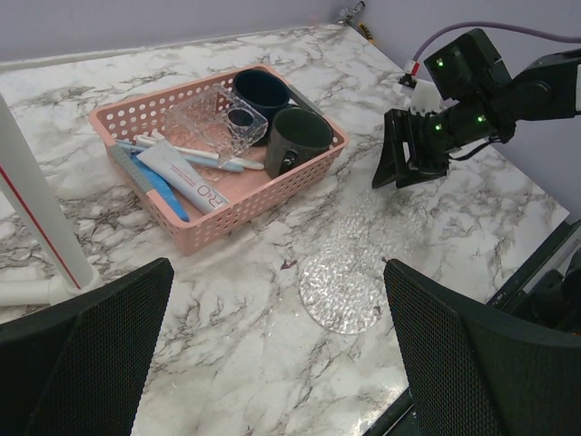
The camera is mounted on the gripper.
Between point (329, 83) and point (319, 295), which is at greater depth?
Point (329, 83)
distance camera point (10, 273)
15.1 inches
If you measured straight from point (329, 83) to point (102, 415) with a ruler, what would you get?
29.8 inches
Can you tell how far point (513, 18) is from the camera?
26.9 inches
depth of point (102, 415)
3.8 inches
Is the distance from the camera to point (58, 166) greater than the distance to point (430, 361)?
Yes
Say how far point (10, 273) is from point (430, 361).
17.7 inches
